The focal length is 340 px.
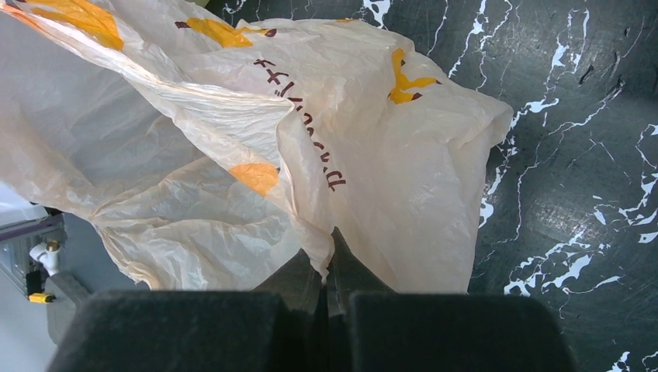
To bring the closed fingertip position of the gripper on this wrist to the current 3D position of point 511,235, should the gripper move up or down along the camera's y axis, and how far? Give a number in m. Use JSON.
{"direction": "down", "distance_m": 0.023}

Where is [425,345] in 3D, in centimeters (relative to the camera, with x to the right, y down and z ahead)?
(0.9, 1.4, 3.1)

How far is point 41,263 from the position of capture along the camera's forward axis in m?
0.802

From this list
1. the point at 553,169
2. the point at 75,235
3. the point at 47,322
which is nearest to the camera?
the point at 553,169

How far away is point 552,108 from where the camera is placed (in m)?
0.266

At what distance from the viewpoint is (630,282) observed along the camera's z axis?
10.59 inches

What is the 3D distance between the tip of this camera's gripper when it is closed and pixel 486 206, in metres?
0.215

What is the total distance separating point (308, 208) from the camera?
10.7 centimetres

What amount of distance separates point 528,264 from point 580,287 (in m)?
0.043

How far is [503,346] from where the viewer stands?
3.1cm

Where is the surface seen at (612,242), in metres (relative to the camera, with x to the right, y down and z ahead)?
(0.228, 0.043, 0.268)

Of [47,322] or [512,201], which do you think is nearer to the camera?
[512,201]

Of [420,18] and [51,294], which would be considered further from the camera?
[51,294]

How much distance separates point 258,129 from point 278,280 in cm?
5.2

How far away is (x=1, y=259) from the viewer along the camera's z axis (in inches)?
36.53

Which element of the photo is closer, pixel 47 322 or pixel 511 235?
pixel 511 235

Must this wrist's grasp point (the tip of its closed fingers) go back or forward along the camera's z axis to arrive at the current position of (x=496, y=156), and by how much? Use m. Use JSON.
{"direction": "forward", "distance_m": 0.144}

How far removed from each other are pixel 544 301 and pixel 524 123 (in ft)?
0.535

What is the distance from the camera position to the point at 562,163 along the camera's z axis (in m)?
0.271

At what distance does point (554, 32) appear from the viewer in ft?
0.832

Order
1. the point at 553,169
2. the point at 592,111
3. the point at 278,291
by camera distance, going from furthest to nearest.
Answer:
the point at 553,169
the point at 592,111
the point at 278,291

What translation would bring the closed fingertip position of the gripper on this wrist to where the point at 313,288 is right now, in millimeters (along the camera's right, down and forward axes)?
(-2, 5, -68)

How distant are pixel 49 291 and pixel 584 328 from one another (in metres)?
0.975

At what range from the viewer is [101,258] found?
0.694m

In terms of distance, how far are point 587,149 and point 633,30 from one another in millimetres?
85

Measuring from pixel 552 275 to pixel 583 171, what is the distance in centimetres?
9.5

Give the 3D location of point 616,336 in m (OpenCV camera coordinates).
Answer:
(0.244, 0.125, 0.283)
